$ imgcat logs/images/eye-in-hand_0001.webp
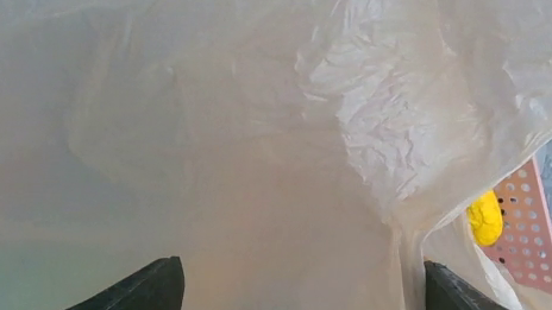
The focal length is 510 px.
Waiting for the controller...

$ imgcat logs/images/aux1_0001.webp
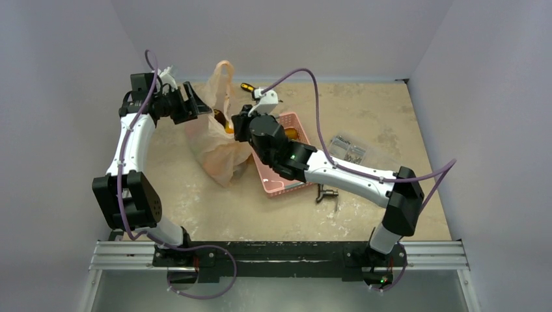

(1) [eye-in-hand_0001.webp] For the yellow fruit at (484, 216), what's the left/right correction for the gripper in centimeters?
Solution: right 15.8 centimetres
